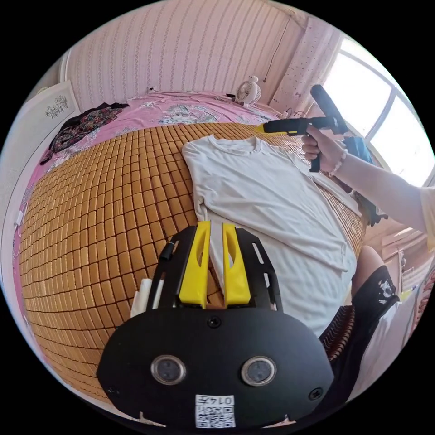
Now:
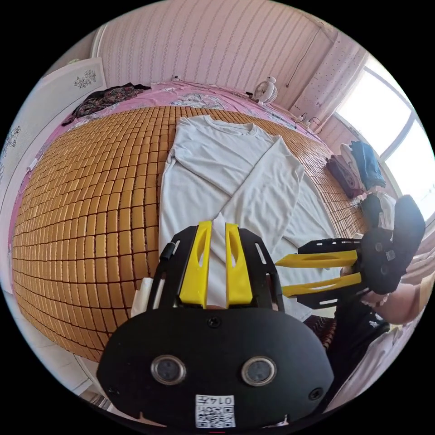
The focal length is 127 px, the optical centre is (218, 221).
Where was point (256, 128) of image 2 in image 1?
[260, 142]
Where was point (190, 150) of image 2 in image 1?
[215, 190]
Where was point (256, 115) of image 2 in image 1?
[249, 122]
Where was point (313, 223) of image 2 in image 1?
[327, 234]
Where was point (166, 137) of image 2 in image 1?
[179, 174]
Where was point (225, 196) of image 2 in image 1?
[266, 239]
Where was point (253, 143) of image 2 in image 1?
[264, 163]
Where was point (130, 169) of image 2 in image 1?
[155, 227]
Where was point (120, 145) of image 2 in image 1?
[125, 191]
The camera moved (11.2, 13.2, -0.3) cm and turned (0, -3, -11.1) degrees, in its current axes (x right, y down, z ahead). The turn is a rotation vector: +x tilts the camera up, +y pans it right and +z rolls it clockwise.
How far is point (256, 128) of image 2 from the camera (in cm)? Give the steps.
In image 1: (260, 142)
Lens distortion: too large to triangulate
Depth ≈ 54.0 cm
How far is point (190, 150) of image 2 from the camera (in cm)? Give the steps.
In image 1: (215, 190)
Lens distortion: too large to triangulate
Depth ≈ 35.3 cm
